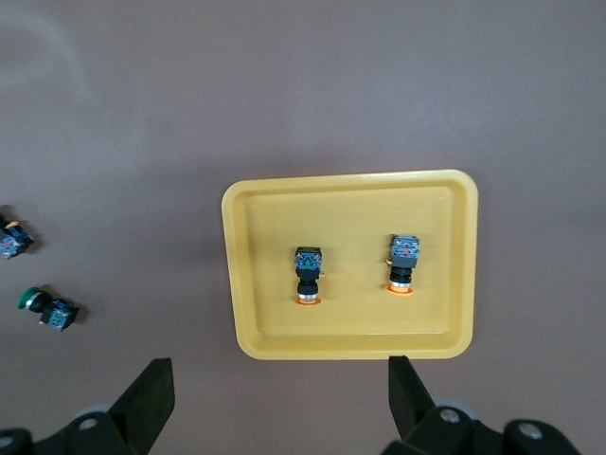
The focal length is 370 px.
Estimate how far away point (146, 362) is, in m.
0.594
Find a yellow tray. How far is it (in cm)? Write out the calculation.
Pixel: (347, 215)
Edge pixels: (229, 266), (474, 263)
Size in pixels = sqrt((474 - 229)^2 + (266 - 263)^2) = 245 px
Physical size ≈ 33.2 cm
Depth = focal length * physical size / size in pixels = 370 * 33.2 / 245 = 50.1 cm
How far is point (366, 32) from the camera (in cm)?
45.2
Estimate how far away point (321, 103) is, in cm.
47.7
